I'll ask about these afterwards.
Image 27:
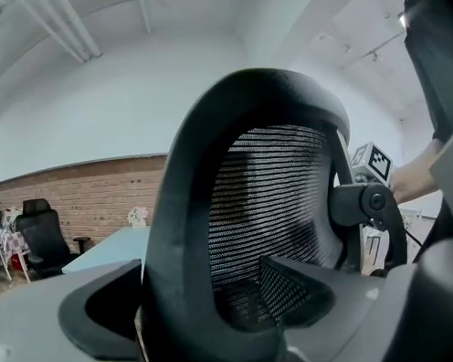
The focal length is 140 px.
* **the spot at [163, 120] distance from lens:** 1135mm
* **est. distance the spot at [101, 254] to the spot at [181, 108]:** 1332mm
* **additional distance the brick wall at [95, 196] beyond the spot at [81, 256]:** 567mm
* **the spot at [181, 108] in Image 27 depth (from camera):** 1178mm
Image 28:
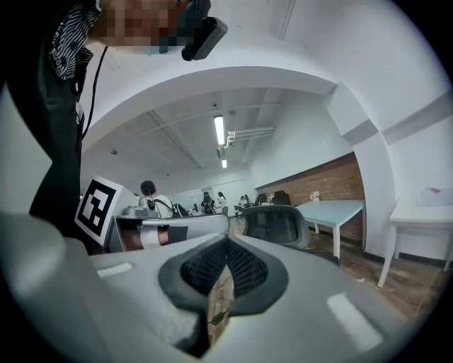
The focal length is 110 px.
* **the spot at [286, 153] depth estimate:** 2517mm
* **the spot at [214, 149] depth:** 4630mm
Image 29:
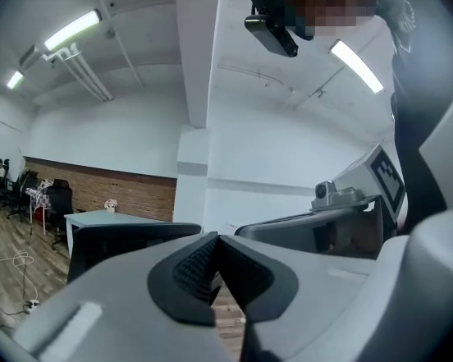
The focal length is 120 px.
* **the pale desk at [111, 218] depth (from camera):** 1245mm
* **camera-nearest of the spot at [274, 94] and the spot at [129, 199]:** The spot at [129, 199]
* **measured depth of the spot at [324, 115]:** 2258mm
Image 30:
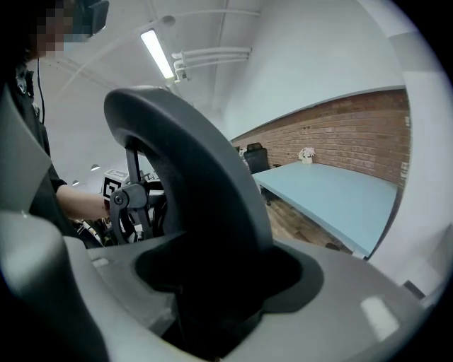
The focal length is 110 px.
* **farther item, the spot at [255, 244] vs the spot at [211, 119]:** The spot at [211, 119]
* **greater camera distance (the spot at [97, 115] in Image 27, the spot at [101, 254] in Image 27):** The spot at [97, 115] in Image 27
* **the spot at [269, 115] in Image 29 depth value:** 2101mm
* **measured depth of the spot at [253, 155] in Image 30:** 2279mm
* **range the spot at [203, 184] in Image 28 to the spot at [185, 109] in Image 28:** 4378mm
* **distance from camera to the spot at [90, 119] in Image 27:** 940mm
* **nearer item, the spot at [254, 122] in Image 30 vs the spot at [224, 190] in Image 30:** The spot at [224, 190] in Image 30
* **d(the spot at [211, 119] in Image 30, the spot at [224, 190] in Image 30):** 5532mm
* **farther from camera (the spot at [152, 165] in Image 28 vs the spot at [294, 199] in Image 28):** The spot at [152, 165] in Image 28
